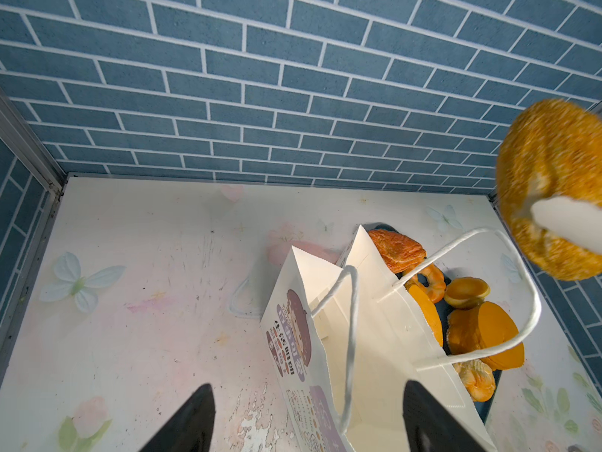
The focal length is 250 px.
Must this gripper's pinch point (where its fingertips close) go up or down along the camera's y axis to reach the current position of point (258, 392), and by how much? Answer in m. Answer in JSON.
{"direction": "down", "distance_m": 0.201}

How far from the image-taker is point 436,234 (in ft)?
2.265

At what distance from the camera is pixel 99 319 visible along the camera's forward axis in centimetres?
41.8

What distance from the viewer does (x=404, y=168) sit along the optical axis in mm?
693

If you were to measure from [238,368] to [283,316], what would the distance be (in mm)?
181

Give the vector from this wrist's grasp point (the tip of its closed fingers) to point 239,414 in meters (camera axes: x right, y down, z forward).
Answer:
(-0.099, 0.221, 0.295)

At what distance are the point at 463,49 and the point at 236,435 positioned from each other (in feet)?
2.358

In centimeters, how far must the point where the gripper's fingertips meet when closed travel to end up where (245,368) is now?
38.4

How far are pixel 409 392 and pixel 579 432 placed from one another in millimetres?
802

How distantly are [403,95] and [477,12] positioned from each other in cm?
14.7

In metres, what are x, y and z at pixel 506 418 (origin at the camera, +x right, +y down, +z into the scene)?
(0.426, 0.370, 0.481)

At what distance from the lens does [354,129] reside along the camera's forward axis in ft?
1.885

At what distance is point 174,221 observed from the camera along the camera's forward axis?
54.6 cm

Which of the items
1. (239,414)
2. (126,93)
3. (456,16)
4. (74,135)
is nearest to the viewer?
(239,414)

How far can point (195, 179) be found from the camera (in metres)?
0.618

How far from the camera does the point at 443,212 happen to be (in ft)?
2.446

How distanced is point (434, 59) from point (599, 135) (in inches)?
13.73

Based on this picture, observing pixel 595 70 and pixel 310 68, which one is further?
pixel 595 70

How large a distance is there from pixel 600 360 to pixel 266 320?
2.746 feet

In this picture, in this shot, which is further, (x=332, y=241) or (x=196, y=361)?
(x=332, y=241)

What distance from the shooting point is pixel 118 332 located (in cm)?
41.3

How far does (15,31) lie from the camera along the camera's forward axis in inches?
15.00

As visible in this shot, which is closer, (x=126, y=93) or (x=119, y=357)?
(x=119, y=357)

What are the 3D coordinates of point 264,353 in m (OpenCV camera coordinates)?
(-0.064, 0.213, 0.439)

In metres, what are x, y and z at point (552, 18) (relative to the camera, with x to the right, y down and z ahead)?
(0.434, -0.331, 0.451)

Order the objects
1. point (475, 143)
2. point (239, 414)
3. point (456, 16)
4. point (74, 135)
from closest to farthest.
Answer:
1. point (239, 414)
2. point (456, 16)
3. point (74, 135)
4. point (475, 143)

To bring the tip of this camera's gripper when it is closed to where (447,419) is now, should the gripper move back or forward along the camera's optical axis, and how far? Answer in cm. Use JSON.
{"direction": "back", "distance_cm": 2.2}
